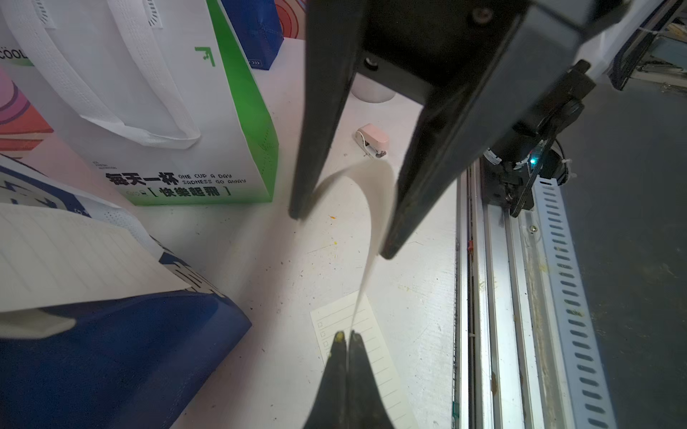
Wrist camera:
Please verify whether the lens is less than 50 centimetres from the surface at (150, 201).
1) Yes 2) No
1) Yes
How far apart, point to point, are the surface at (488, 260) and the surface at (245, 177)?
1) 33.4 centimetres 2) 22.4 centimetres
1) 33.4 centimetres
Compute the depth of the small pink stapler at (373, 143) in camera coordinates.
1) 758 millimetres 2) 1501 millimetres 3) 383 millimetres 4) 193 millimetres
3) 383 millimetres
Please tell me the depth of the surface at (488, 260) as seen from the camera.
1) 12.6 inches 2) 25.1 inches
1) 12.6 inches
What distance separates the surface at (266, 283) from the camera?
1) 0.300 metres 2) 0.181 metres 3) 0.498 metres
1) 0.300 metres
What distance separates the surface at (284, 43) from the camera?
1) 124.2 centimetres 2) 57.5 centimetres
2) 57.5 centimetres
